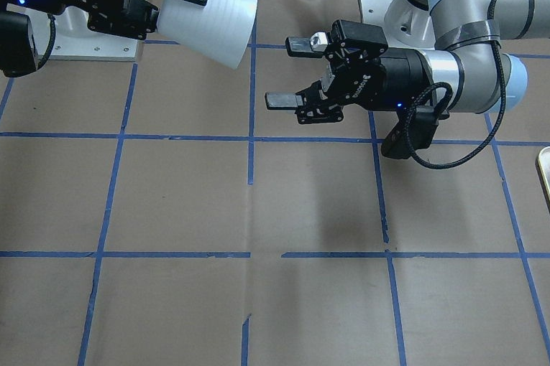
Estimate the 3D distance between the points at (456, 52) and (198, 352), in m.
0.565
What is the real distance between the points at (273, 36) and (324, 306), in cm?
60.5
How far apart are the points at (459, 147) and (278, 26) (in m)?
0.475
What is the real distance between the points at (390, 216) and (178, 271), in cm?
38.2
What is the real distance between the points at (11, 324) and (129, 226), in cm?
22.9
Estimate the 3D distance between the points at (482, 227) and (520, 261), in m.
0.084
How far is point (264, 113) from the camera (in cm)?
99.8
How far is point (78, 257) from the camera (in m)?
0.834
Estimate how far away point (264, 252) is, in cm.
85.4
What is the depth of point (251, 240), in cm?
86.3
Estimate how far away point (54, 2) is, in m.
0.439
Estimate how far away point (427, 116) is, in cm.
53.4
